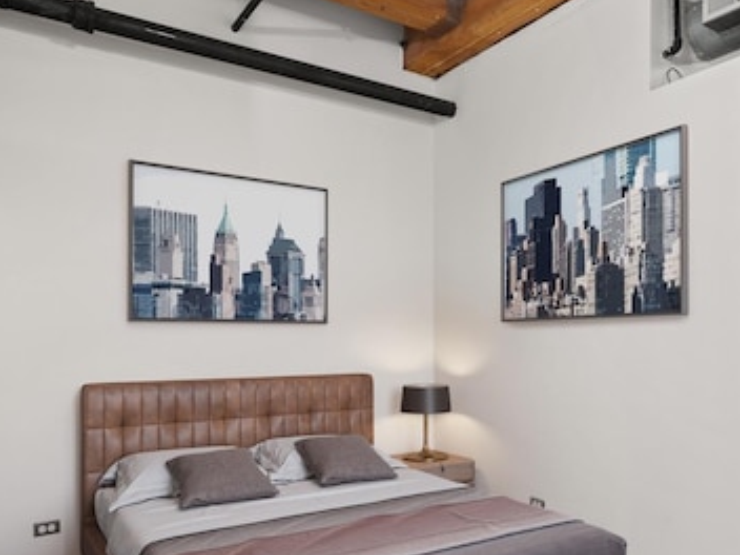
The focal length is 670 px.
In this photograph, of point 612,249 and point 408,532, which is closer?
point 408,532

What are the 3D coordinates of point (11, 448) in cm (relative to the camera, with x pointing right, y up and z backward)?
(-187, -93, -383)

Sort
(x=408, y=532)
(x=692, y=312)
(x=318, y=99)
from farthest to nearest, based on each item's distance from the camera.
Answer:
1. (x=318, y=99)
2. (x=692, y=312)
3. (x=408, y=532)

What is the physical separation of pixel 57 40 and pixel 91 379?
1.86 metres

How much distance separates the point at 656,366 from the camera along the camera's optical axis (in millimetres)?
3236

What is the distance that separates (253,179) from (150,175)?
0.61 meters

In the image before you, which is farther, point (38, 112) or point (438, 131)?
point (438, 131)

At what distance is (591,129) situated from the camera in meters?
3.76

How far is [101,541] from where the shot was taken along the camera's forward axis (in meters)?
3.41

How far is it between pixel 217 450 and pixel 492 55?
308 centimetres

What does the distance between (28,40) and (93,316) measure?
59.0 inches

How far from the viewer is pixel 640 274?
3361mm

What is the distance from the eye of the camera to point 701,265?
3050 millimetres

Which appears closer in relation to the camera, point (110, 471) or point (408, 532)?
point (408, 532)

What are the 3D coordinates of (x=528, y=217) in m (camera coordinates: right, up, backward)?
(1.02, 0.38, -4.20)

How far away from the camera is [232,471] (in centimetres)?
340

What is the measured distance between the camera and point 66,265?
4035 mm

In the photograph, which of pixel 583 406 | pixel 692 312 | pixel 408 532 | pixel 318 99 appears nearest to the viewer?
pixel 408 532

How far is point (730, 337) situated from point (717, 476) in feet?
2.16

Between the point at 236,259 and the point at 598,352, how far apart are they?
231 centimetres

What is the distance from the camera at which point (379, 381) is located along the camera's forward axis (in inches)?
192

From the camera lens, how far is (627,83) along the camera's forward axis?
354cm

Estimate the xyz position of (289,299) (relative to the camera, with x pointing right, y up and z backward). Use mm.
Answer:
(-510, -161, -4582)
